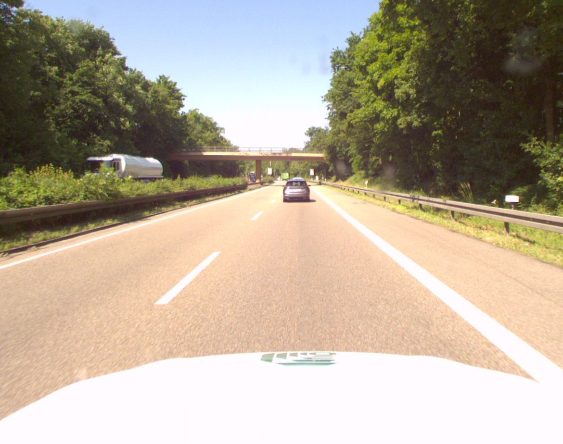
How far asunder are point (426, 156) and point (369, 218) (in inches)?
554

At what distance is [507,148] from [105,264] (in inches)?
594

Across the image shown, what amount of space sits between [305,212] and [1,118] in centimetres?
2565

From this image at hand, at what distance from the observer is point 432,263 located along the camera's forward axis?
8.26 meters

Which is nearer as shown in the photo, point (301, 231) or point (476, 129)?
point (301, 231)

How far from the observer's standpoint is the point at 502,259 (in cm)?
855

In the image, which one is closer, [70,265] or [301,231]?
[70,265]

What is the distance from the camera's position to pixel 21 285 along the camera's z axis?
7.13 m

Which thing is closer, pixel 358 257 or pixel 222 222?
pixel 358 257

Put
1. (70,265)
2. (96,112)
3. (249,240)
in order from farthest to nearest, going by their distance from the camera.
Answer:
1. (96,112)
2. (249,240)
3. (70,265)

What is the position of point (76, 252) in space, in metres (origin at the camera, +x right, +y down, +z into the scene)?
(-4.32, 0.61, 10.11)

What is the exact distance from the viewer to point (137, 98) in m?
62.0

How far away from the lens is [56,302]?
610 cm

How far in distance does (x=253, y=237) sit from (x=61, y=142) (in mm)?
43364

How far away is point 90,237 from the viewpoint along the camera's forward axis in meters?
12.9

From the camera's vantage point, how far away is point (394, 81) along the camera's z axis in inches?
908

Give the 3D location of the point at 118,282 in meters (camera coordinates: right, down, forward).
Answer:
(-2.43, 0.87, 7.15)

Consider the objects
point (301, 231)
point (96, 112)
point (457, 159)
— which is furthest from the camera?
point (96, 112)

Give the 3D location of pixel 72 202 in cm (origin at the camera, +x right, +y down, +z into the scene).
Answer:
(-635, -62, 1441)

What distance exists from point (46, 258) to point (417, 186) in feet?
88.9

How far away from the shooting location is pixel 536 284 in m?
6.54

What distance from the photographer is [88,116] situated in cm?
5388

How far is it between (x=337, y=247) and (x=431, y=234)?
11.0 ft
